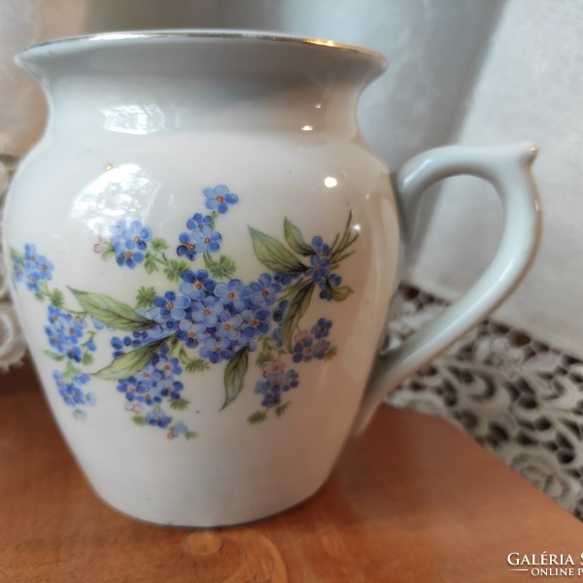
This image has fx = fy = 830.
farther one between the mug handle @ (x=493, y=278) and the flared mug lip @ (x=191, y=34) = mug handle
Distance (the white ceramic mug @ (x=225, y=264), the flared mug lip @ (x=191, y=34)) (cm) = 4
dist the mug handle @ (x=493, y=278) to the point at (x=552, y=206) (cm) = 4
